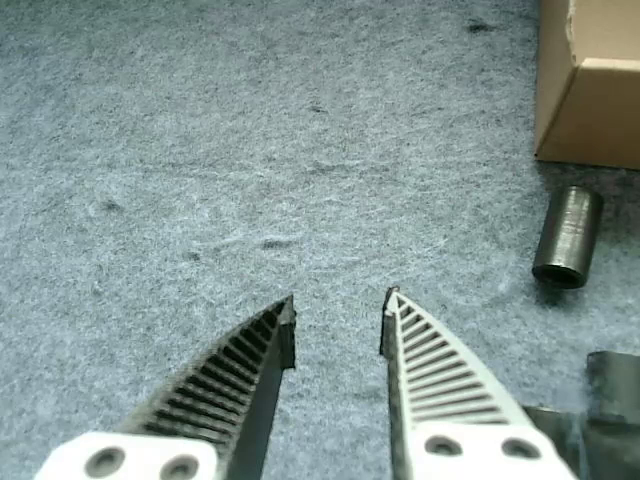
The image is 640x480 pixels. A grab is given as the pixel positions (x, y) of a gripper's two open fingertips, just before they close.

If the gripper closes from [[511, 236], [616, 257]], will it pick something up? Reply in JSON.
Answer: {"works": true}

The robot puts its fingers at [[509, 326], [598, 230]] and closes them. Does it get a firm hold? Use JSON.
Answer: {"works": false, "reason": "finger_hits_object"}

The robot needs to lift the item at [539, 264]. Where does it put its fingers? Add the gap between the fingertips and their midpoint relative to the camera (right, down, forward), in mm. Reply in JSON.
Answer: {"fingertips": [[507, 225], [624, 256]], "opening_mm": 41, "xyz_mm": [91, 0, 169]}

